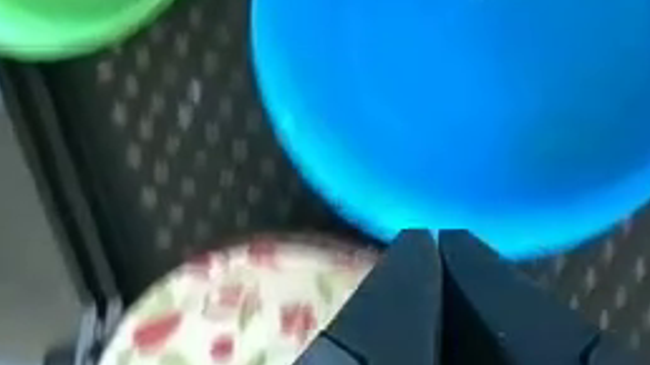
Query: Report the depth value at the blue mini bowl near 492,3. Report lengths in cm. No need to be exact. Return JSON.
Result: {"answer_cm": 24}
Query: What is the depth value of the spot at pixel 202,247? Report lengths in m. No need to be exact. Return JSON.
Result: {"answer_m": 0.30}
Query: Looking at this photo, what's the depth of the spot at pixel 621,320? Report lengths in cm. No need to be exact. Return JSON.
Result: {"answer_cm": 26}
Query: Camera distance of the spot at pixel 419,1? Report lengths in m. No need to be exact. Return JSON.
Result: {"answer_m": 0.25}
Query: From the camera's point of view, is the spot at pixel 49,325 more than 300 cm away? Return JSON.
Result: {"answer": false}
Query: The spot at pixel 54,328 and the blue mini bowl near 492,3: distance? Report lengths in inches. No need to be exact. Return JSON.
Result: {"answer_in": 51}
